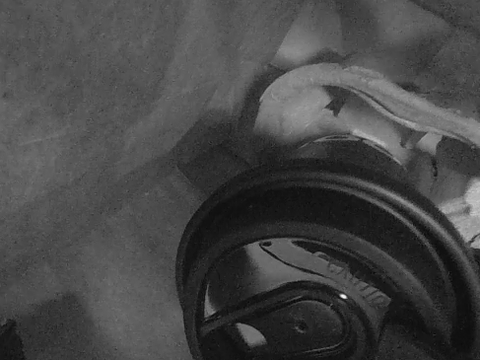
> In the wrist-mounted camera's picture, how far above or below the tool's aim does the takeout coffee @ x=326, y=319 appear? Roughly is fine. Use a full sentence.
In the eye-in-hand camera, the up/down gap between the gripper's aim and the takeout coffee @ x=326, y=319 is 2 mm up.
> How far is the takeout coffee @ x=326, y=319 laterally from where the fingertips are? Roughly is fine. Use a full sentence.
With respect to the gripper tips, the lateral displacement of the takeout coffee @ x=326, y=319 is 33 mm right.
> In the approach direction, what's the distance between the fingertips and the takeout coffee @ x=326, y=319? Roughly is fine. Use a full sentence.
Along where the gripper points, the separation between its tips and the takeout coffee @ x=326, y=319 is 5 mm.
